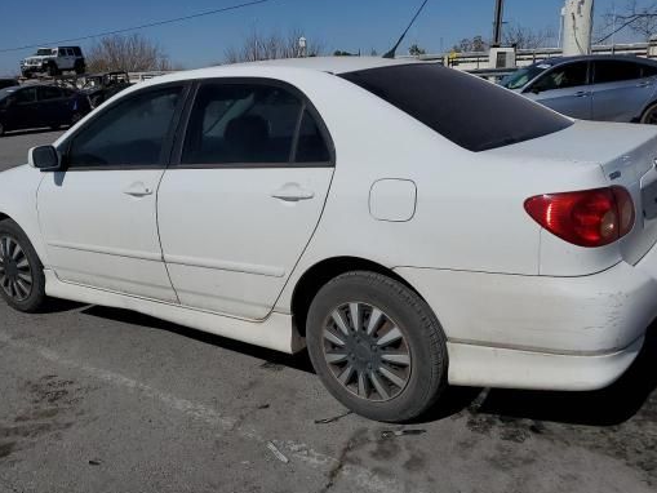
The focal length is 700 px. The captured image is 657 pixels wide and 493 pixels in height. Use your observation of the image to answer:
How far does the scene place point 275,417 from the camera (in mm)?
3341

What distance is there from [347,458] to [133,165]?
2053 mm

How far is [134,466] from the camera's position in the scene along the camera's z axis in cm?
296

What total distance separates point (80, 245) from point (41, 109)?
1920 centimetres

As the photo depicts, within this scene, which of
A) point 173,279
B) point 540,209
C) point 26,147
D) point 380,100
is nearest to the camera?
point 540,209

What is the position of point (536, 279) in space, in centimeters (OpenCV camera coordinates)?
(79, 12, 267)

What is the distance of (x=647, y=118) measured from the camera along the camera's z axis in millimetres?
11324

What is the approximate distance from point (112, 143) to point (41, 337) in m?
1.38

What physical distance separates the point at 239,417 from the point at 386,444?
0.74 meters

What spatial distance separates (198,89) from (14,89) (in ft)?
65.0

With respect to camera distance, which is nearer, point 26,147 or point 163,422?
point 163,422

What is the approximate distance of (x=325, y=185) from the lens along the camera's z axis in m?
3.11

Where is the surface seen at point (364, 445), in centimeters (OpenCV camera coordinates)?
(16, 87, 306)

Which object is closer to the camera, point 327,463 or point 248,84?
point 327,463

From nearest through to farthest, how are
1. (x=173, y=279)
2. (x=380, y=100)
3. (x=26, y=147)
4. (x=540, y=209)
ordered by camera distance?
(x=540, y=209) → (x=380, y=100) → (x=173, y=279) → (x=26, y=147)

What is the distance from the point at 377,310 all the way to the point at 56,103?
21314mm

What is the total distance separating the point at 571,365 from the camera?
274 centimetres

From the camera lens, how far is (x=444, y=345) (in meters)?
2.97

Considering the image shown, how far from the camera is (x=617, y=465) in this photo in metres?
2.82

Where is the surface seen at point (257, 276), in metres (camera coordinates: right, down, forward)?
(-0.35, 0.15, 3.41)

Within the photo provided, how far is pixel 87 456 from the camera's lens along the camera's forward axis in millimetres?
3053

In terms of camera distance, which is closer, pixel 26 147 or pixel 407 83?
pixel 407 83

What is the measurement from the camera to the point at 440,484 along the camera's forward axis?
2758 millimetres
